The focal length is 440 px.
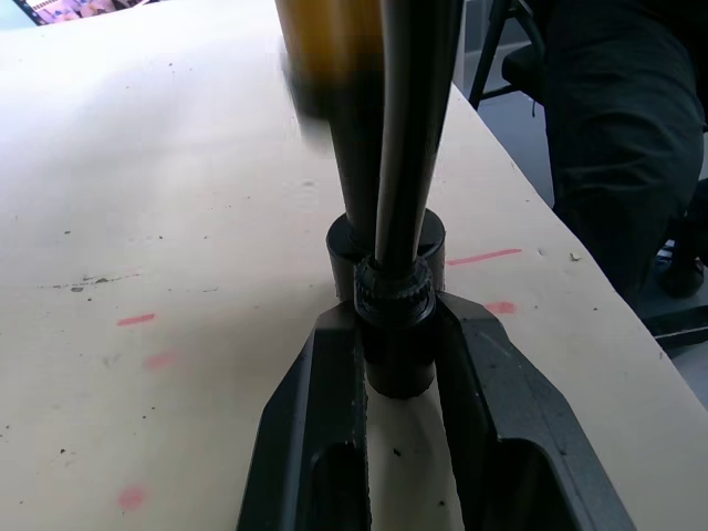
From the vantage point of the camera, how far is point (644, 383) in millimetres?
92

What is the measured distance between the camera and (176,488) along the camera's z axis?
88mm

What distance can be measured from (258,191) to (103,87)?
18.1 centimetres

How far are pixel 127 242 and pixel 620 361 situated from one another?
152 mm

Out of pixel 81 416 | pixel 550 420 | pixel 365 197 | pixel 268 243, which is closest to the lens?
pixel 550 420

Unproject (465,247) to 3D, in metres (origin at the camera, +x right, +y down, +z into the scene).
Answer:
(0.033, -0.005, 0.130)

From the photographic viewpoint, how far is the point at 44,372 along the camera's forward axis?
11.5 centimetres

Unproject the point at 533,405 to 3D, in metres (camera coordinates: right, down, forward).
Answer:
(0.026, 0.021, 0.063)

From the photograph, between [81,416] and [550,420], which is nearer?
[550,420]

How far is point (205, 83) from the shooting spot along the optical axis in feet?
0.834

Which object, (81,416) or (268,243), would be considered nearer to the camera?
(81,416)

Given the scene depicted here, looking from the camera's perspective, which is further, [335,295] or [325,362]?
[335,295]

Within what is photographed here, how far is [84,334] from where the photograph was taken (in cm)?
12.2

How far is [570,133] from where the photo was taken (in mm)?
631

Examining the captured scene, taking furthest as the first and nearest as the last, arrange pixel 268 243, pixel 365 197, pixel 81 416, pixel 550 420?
pixel 268 243 → pixel 81 416 → pixel 365 197 → pixel 550 420

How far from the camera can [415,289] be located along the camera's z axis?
0.079 m

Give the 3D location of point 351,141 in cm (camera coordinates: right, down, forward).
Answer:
(-0.1, -2.0, 7.2)

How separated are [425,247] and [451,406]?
0.106ft

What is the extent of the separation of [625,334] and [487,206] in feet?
0.189

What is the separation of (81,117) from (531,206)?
0.784 ft

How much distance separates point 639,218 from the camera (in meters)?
0.540

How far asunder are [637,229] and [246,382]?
0.587m

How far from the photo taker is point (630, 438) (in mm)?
84
